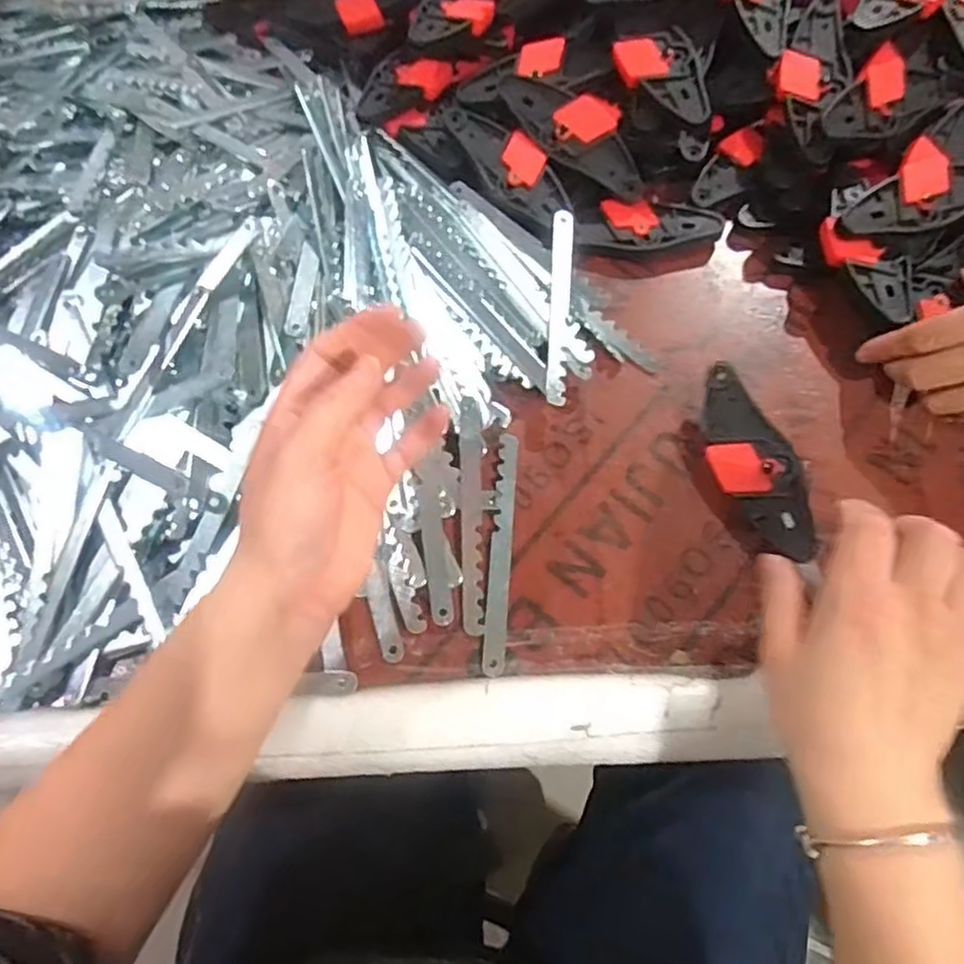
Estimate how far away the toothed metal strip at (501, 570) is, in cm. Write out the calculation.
Edges: (506, 432), (492, 677)
Actual span ≈ 14.8 cm
Span in the image = √((506 − 492)² + (677 − 432)²) = 245 px
Focal length ≈ 690 px
Distance from the camera = focal length × actual span / span in the image = 690 × 14.8 / 245 = 41.7 cm
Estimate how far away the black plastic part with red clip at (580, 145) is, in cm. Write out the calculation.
Edges: (499, 89), (638, 170)
Actual span ≈ 11.4 cm
Span in the image = √((638 − 499)² + (170 − 89)²) = 161 px
Distance from the camera = focal length × actual span / span in the image = 690 × 11.4 / 161 = 48.9 cm
